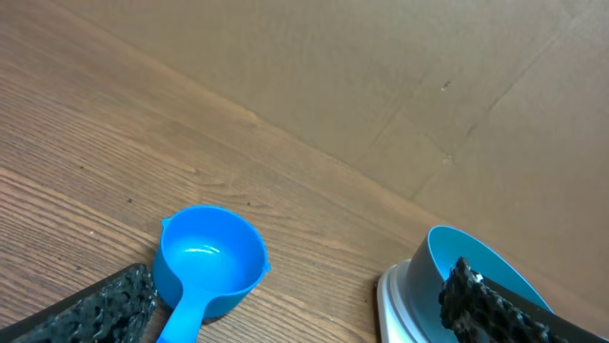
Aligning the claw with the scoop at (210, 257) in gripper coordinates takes 8.3 centimeters left and 11.6 centimeters down.
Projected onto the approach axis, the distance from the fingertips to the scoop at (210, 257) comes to 14.1 centimeters.
